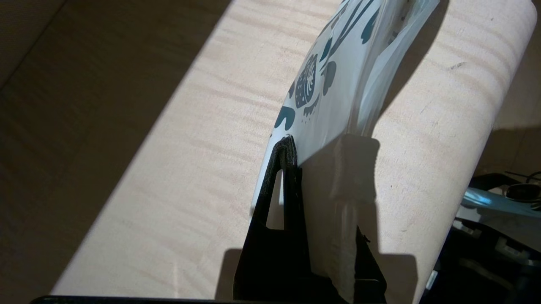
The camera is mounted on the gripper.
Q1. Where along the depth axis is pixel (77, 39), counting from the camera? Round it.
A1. 9 inches

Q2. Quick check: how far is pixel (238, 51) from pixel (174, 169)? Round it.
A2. 4 inches

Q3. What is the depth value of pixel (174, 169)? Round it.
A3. 8 inches

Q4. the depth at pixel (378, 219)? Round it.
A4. 7 inches

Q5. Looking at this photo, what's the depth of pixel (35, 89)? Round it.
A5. 9 inches

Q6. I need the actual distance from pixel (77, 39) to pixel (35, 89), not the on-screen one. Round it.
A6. 2 inches

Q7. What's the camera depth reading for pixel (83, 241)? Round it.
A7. 8 inches

